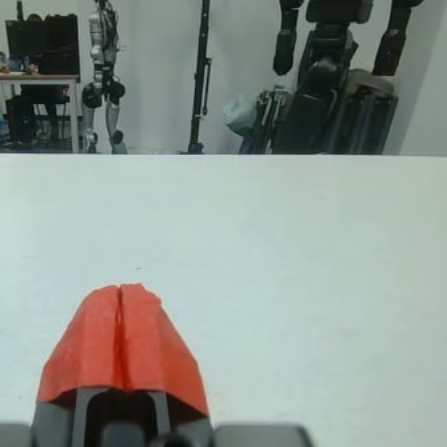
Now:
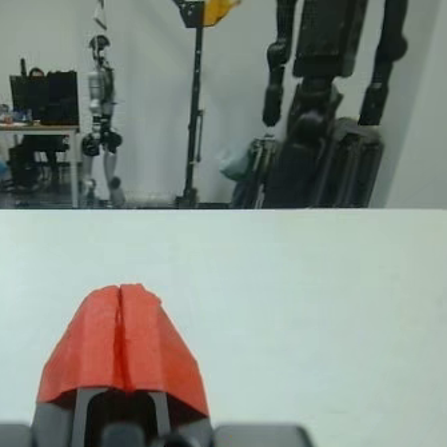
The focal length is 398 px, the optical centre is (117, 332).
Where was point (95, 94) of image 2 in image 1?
[96, 39]
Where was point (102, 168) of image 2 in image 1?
[103, 121]
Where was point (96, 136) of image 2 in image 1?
[98, 86]
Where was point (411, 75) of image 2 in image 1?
[429, 23]
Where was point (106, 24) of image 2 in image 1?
out of view
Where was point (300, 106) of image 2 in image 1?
[313, 53]
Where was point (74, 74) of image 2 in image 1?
[74, 17]
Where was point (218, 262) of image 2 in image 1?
[229, 203]
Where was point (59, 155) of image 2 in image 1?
[59, 108]
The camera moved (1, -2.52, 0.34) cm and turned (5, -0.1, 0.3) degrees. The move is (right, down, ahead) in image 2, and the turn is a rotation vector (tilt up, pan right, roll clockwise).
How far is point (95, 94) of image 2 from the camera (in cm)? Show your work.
Same point in image 1: (96, 39)
Lens distortion: small
Corrected for the turn = (96, 39) rotated by (-5, 0.1, -0.3) degrees = (97, 90)
Disparity in y = 90 - 94 = -4 px, too small to triangulate
Depth ≈ 205.9 cm
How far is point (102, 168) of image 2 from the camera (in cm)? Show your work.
Same point in image 1: (103, 121)
Lens distortion: small
Corrected for the turn = (103, 121) rotated by (-5, 0.1, -0.3) degrees = (103, 164)
Disparity in y = 164 - 168 = -4 px, too small to triangulate
Depth ≈ 239.1 cm
